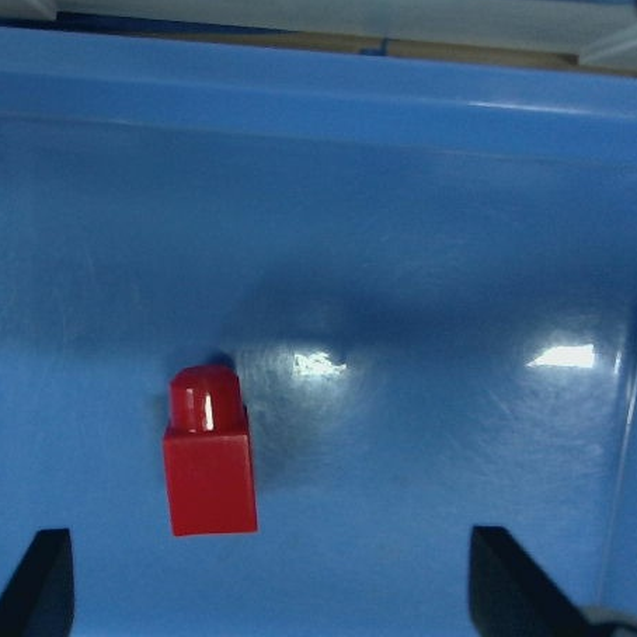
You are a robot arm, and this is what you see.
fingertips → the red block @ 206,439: 6.5 centimeters
